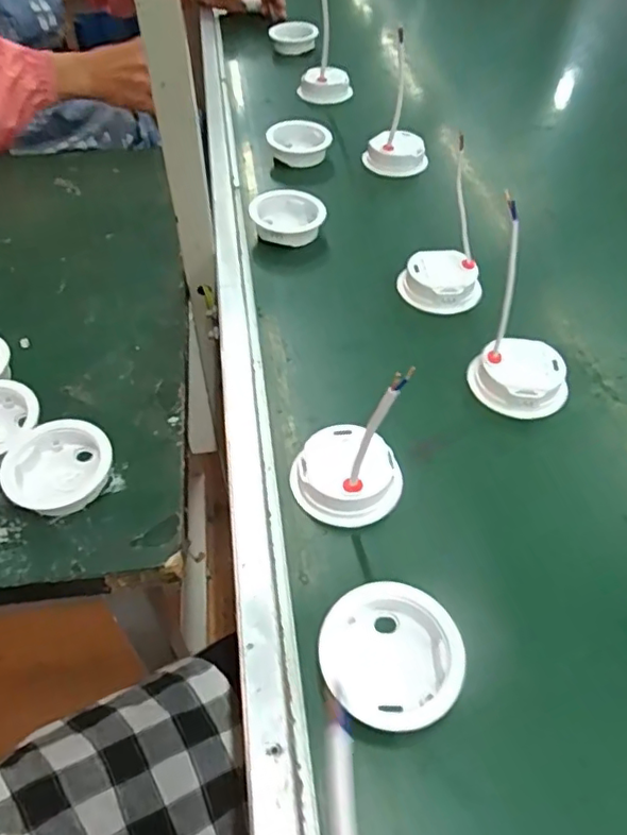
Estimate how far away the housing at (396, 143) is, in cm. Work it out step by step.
Opposite edges: (398, 27), (425, 170)
Real size ≈ 16.2 cm
Size in pixels = √((425 − 398)² + (170 − 27)²) = 146 px
Focal length ≈ 620 px
Distance = focal length × real size / size in pixels = 620 × 16.2 / 146 = 68.8 cm
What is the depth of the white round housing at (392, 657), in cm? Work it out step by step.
Opposite edges: (392, 581), (392, 733)
Real size ≈ 8.0 cm
Size in pixels = 733 − 581 = 152 px
Distance = focal length × real size / size in pixels = 620 × 8.0 / 152 = 32.6 cm
